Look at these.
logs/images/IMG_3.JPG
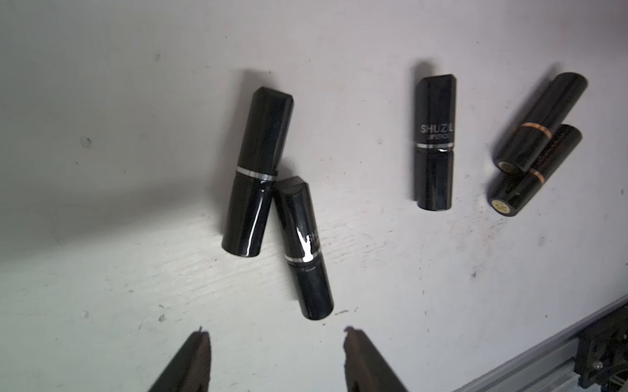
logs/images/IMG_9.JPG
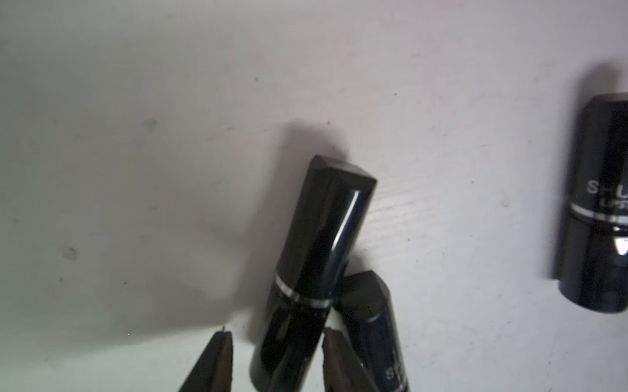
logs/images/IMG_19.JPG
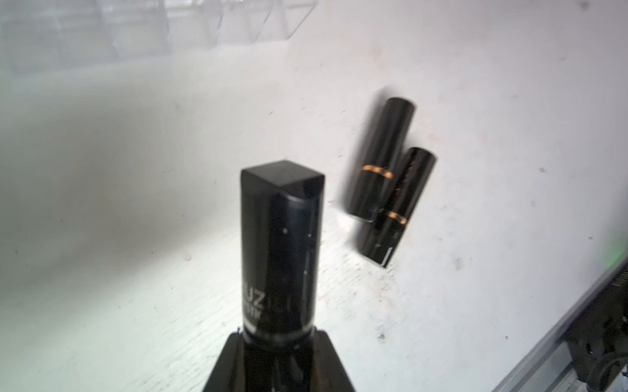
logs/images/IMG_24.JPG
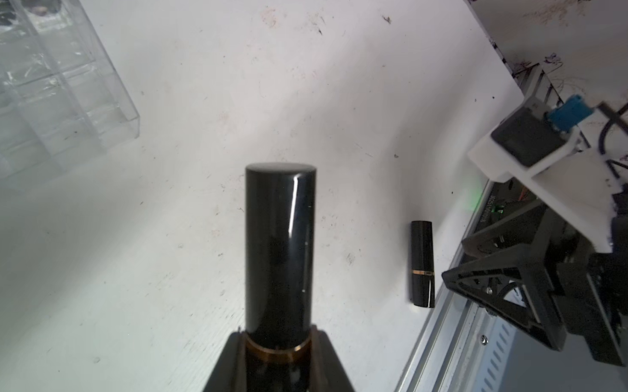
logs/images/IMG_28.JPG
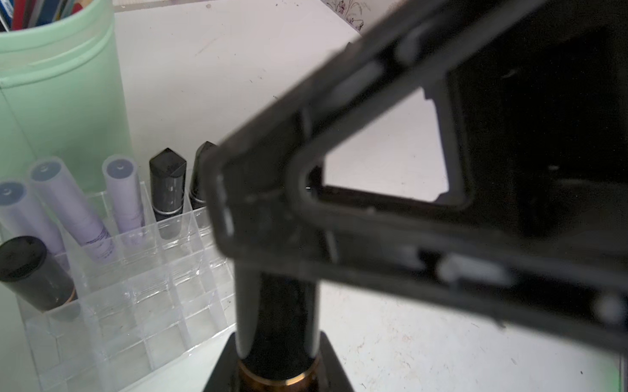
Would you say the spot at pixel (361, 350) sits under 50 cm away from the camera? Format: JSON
{"result": true}
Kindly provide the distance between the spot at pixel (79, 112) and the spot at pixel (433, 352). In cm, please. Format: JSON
{"result_cm": 32.8}
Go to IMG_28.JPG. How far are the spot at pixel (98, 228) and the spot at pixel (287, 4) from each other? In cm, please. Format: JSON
{"result_cm": 51.8}
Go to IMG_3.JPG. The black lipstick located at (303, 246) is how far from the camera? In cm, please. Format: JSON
{"result_cm": 14.9}
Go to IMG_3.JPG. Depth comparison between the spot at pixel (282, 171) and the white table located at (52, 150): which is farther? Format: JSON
{"result": "spot at pixel (282, 171)"}
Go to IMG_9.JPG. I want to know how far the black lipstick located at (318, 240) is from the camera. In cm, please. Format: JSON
{"result_cm": 7.8}
